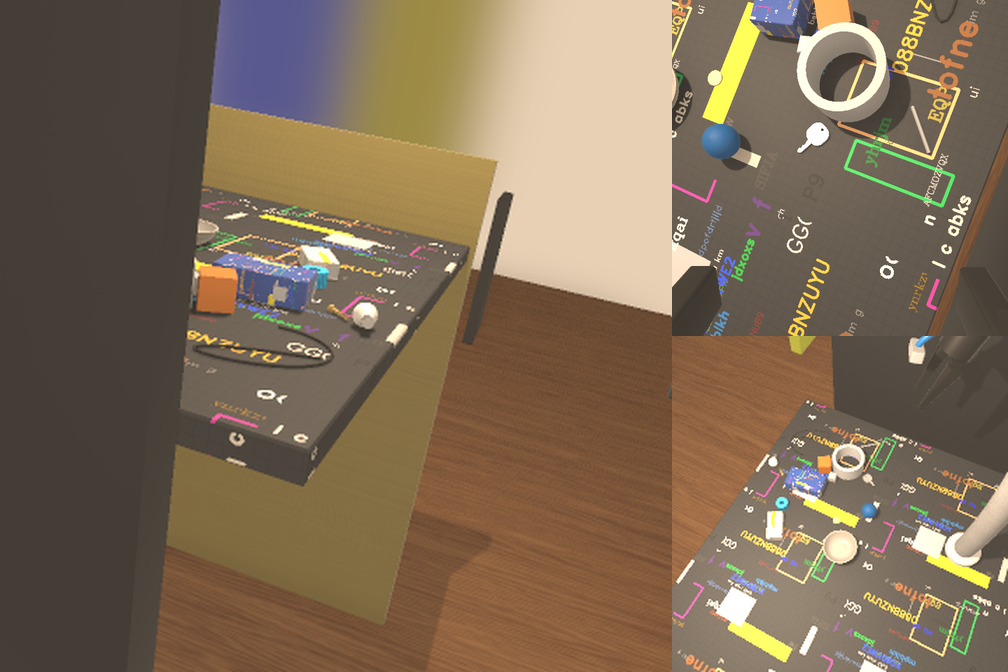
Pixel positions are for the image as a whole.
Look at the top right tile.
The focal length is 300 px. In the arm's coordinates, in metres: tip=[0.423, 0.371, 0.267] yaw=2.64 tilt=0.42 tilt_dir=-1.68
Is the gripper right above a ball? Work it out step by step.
Ball: pixel (721, 141)
Spot straight below the gripper: (892, 220)
Gap right in the picture ≈ -0.190 m
Gap up in the picture ≈ 0.091 m
Picture right, in the arm's axes = (cos(yaw), sin(yaw)) = (cos(2.64), sin(2.64)) = (-0.877, 0.481)
Picture up, in the arm's axes = (-sin(yaw), cos(yaw)) = (-0.481, -0.877)
Move = gap right · picture right + gap up · picture up = -0.190 · (-0.877, 0.481) + 0.091 · (-0.481, -0.877) = (0.123, -0.171) m
Goal = tip + move = (0.423, 0.371) + (0.123, -0.171) = (0.546, 0.200) m
Length of the move = √(0.123² + (-0.171)²) = 0.211 m
Lined up (within 0.02 m)? 0.211 ≥ 0.02, so no
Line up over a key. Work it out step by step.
Key: pixel (815, 136)
Spot straight below the gripper: (892, 220)
Gap right in the picture ≈ -0.090 m
Gap up in the picture ≈ 0.099 m
Picture right, in the arm's axes = (cos(yaw), sin(yaw)) = (cos(2.64), sin(2.64)) = (-0.877, 0.481)
Picture up, in the arm's axes = (-sin(yaw), cos(yaw)) = (-0.481, -0.877)
Move = gap right · picture right + gap up · picture up = -0.090 · (-0.877, 0.481) + 0.099 · (-0.481, -0.877) = (0.031, -0.130) m
Goal = tip + move = (0.423, 0.371) + (0.031, -0.130) = (0.454, 0.241) m
Length of the move = √(0.031² + (-0.130)²) = 0.134 m
Lined up before the move (within 0.02 m)? 0.134 ≥ 0.02, so no
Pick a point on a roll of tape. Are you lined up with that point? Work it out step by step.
Roll of tape: pixel (833, 47)
Spot straight below the gripper: (892, 220)
Gap right in the picture ≈ -0.063 m
Gap up in the picture ≈ 0.197 m
Picture right, in the arm's axes = (cos(yaw), sin(yaw)) = (cos(2.64), sin(2.64)) = (-0.877, 0.481)
Picture up, in the arm's axes = (-sin(yaw), cos(yaw)) = (-0.481, -0.877)
Move = gap right · picture right + gap up · picture up = -0.063 · (-0.877, 0.481) + 0.197 · (-0.481, -0.877) = (-0.040, -0.203) m
Goal = tip + move = (0.423, 0.371) + (-0.040, -0.203) = (0.383, 0.168) m
Length of the move = √((-0.040)² + (-0.203)²) = 0.207 m
Lined up (within 0.02 m)? 0.207 ≥ 0.02, so no
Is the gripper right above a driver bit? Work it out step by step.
Driver bit: pixel (920, 129)
Spot straight below the gripper: (892, 220)
Gap right in the picture ≈ 0.034 m
Gap up in the picture ≈ 0.101 m
Picture right, in the arm's axes = (cos(yaw), sin(yaw)) = (cos(2.64), sin(2.64)) = (-0.877, 0.481)
Picture up, in the arm's axes = (-sin(yaw), cos(yaw)) = (-0.481, -0.877)
Move = gap right · picture right + gap up · picture up = 0.034 · (-0.877, 0.481) + 0.101 · (-0.481, -0.877) = (-0.078, -0.072) m
Goal = tip + move = (0.423, 0.371) + (-0.078, -0.072) = (0.345, 0.299) m
Length of the move = √((-0.078)² + (-0.072)²) = 0.106 m
Lined up (within 0.02 m)? 0.106 ≥ 0.02, so no
